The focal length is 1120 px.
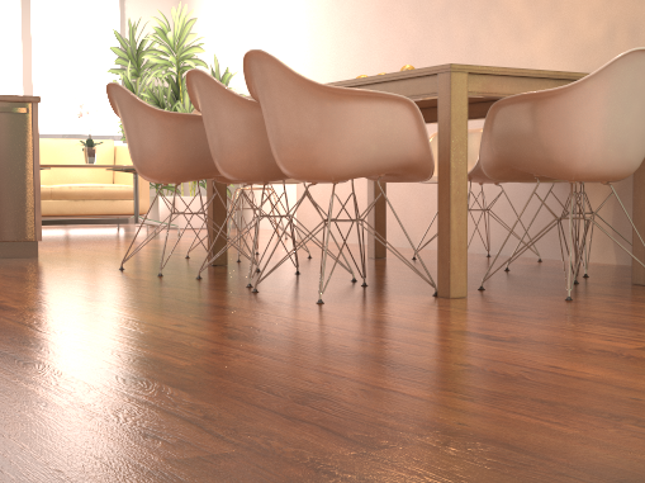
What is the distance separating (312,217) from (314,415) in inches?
251

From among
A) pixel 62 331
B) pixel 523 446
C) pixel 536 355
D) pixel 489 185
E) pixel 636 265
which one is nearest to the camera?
pixel 523 446

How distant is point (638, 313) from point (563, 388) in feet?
4.44

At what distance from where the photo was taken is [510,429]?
178cm

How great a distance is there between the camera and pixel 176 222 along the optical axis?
1055 cm

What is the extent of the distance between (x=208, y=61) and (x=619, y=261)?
6.83 meters

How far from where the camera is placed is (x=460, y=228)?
12.8 feet

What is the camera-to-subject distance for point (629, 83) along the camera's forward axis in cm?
382

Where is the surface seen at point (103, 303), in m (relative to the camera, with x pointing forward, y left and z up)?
(3.79, 0.74, -0.21)

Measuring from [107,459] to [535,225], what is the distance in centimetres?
473

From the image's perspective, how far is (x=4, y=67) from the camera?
1129cm

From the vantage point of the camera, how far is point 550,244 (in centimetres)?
598

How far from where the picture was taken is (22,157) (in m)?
6.29

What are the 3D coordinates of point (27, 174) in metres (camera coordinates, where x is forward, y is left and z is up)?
(6.30, 1.64, 0.37)

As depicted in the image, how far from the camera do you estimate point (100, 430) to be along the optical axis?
180 centimetres

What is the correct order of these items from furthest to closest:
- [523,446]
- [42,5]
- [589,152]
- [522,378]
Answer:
[42,5]
[589,152]
[522,378]
[523,446]

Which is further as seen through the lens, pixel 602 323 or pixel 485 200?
pixel 485 200

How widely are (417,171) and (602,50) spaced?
2056 millimetres

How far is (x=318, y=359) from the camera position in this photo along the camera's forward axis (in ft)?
8.29

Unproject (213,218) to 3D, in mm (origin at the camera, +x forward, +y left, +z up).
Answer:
(5602, 540, 112)

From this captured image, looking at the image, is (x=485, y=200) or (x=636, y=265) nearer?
(x=636, y=265)

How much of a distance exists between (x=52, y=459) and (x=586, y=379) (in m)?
1.11

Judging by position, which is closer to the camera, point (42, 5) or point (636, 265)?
point (636, 265)
